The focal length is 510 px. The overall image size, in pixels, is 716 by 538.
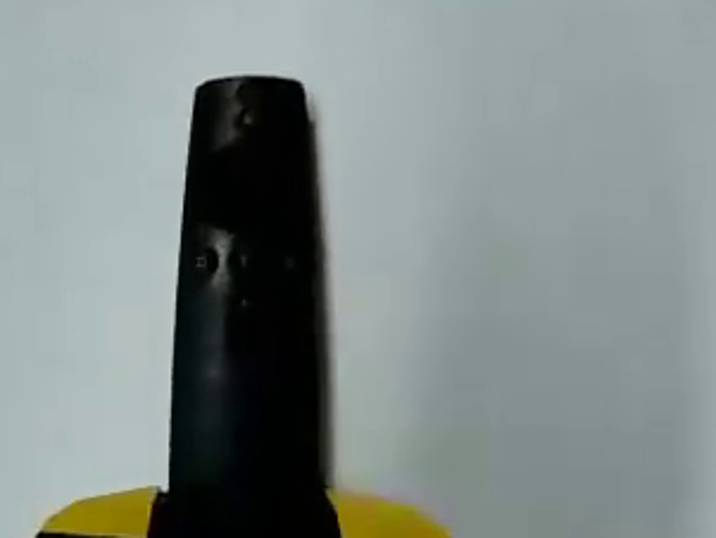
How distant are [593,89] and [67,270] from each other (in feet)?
0.737

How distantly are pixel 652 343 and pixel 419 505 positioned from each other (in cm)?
10.0

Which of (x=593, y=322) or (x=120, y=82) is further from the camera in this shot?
(x=120, y=82)

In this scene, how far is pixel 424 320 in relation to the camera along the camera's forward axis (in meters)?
0.159

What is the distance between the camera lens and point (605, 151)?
0.605 ft

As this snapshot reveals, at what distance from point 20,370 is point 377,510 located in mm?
129

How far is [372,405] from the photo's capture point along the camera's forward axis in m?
0.149

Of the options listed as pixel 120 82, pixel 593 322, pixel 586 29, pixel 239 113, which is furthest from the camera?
pixel 586 29

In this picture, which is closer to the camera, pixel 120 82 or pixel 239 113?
pixel 239 113

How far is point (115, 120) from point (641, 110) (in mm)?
226

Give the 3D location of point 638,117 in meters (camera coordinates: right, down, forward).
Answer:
(0.128, -0.062, 0.192)

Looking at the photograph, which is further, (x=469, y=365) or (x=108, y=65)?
(x=108, y=65)

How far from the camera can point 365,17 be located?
0.651 feet

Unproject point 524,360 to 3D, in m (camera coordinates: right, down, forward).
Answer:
(0.055, 0.030, 0.156)

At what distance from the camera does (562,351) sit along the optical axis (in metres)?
0.158

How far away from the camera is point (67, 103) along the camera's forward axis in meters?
0.177

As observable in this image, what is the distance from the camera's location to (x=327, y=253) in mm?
163

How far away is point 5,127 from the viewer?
6.78 inches

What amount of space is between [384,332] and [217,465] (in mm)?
67

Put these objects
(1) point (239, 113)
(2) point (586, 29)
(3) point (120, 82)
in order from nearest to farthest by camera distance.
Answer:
(1) point (239, 113)
(3) point (120, 82)
(2) point (586, 29)

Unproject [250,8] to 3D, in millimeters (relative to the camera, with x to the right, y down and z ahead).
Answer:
(-43, -115, 198)

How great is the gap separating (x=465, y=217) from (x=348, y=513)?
0.107m

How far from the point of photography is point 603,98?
19.3cm
